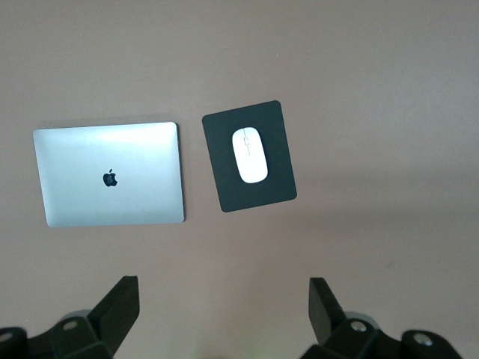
Judging by the photo, is the closed silver laptop at (108, 173) more to the left or more to the right than the white mouse at (249, 155)?
Answer:
Left.
Would the robot find the white mouse at (249, 155) narrow enough for its fingers, which open to 9 cm? Write 1 for yes and 0 for no.
Answer:
1
